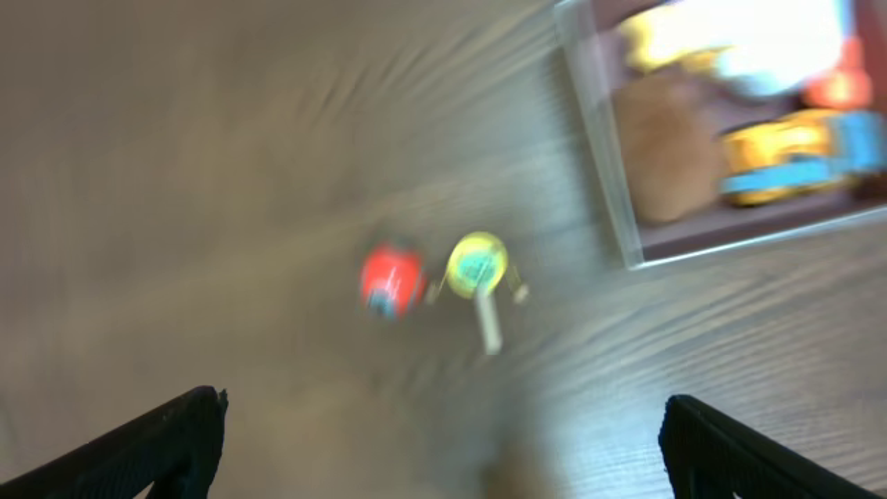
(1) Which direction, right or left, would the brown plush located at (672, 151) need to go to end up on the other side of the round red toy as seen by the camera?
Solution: Left.
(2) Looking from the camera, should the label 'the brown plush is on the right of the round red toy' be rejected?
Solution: No.
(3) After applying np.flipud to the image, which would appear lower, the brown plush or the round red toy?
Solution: The brown plush.
